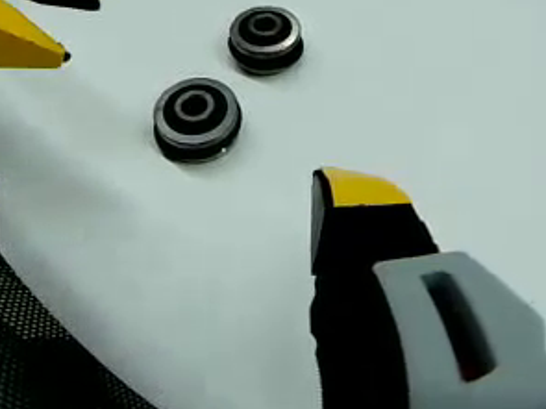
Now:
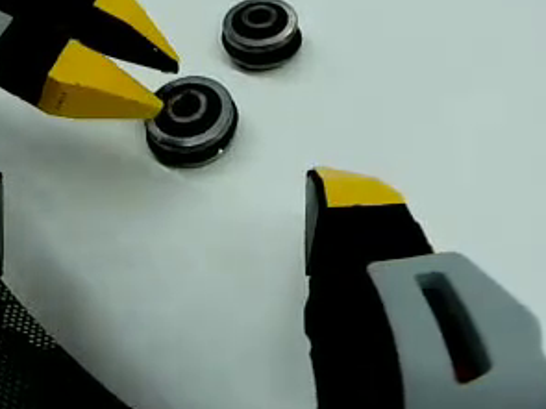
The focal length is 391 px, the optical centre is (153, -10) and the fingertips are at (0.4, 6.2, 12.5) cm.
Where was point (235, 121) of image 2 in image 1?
[239, 122]
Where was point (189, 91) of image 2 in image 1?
[197, 92]
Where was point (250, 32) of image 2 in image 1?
[255, 39]
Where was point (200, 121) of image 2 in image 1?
[207, 120]
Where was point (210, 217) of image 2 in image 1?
[213, 214]
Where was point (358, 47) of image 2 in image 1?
[357, 57]
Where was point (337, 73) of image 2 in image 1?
[338, 79]
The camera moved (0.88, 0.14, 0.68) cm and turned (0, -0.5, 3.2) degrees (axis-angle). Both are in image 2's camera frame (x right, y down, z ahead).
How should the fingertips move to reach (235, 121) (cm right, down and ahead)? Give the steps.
Match in image 1: (239, 122)
Lens distortion: too large to triangulate
Depth ≈ 17.0 cm
Right of the camera ≈ 3.8 cm
Down from the camera ≈ 6.0 cm
From the fingertips = (right, down, depth) - fingertips = (3.8, 6.0, 17.0) - (0.4, 6.2, 12.5) = (3.4, -0.2, 4.5) cm
Between the fingers? no
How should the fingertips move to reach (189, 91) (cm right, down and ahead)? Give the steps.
Match in image 1: (197, 92)
Lens distortion: small
With the camera's turn undone = (197, 92) rotated by (0, 0.5, -3.2) degrees = (206, 89)
Parallax in x = 206 - 189 = 17 px
Pixels from centre = 206 - 153 = 53 px
Depth = (focal length × move right - pixels from centre × move ahead) / parallax = (391 × 0.88 - 53 × 0.68) / 17 = (344.08 - 36.04) / 17 = 308.04 / 17 = 18.1 cm
Right of the camera = (x - centre x) × depth / focal length = (189 - 153) × 18.1 / 391 = 1.7 cm
Down from the camera = (y - centre y) × depth / focal length = (91 - (-10)) × 18.1 / 391 = 4.7 cm
From the fingertips = (right, down, depth) - fingertips = (1.7, 4.7, 18.1) - (0.4, 6.2, 12.5) = (1.3, -1.5, 5.6) cm
Between the fingers? no
